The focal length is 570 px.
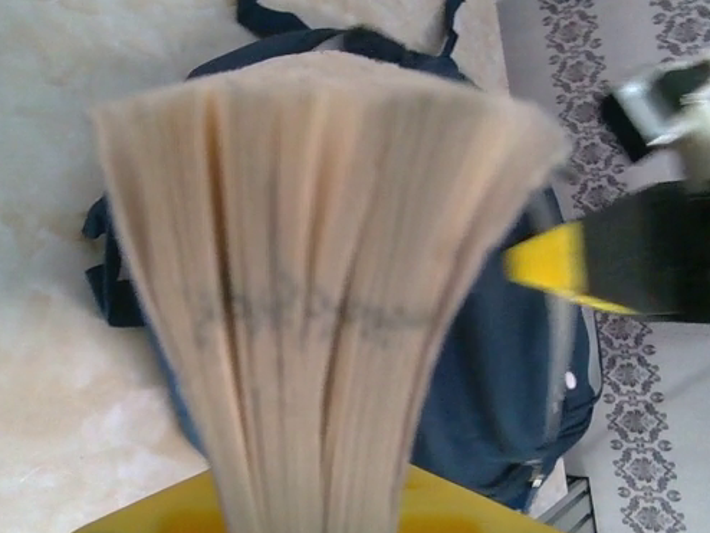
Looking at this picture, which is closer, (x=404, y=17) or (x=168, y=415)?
(x=168, y=415)

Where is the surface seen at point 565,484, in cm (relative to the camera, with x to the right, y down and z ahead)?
(25.6, 26.7, 70.2)

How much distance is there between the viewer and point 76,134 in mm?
272

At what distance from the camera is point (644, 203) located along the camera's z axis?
0.885 feet

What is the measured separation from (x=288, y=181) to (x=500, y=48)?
0.820 m

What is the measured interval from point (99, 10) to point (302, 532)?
0.320m

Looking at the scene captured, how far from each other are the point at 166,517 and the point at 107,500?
0.222 metres

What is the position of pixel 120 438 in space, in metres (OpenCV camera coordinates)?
(-0.113, 0.083, 0.263)

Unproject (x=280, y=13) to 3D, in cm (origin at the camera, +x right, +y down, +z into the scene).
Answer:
(-5.3, -17.8, 39.8)

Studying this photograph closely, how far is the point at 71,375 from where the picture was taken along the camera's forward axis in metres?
0.250

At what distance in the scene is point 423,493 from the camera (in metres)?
0.076

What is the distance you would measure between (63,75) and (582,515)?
0.756 metres

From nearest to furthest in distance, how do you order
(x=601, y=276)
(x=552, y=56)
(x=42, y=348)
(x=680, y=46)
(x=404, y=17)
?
(x=42, y=348) < (x=601, y=276) < (x=404, y=17) < (x=680, y=46) < (x=552, y=56)

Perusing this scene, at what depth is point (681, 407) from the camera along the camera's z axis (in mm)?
708

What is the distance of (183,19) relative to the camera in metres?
0.340

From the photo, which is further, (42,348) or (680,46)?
(680,46)

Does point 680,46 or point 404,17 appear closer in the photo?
point 404,17

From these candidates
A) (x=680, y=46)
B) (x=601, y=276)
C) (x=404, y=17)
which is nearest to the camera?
(x=601, y=276)

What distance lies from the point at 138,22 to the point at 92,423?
22.1 cm

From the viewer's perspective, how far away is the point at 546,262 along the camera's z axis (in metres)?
0.283

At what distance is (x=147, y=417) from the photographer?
0.907 ft

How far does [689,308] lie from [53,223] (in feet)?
0.962

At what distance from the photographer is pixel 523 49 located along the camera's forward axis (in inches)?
33.71
